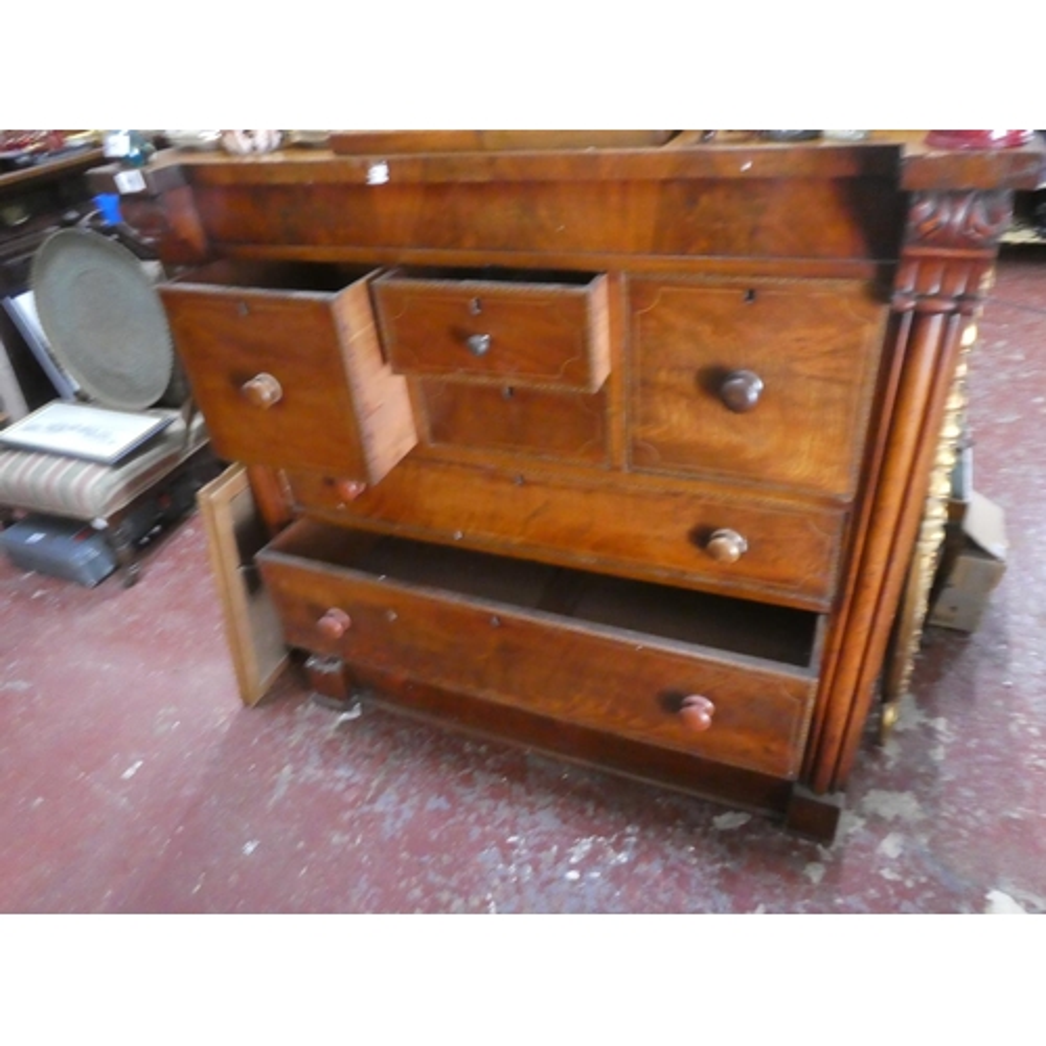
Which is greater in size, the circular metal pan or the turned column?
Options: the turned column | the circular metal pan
the turned column

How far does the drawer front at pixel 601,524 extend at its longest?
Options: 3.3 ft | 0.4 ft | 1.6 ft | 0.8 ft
3.3 ft

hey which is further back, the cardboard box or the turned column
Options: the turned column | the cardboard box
the cardboard box

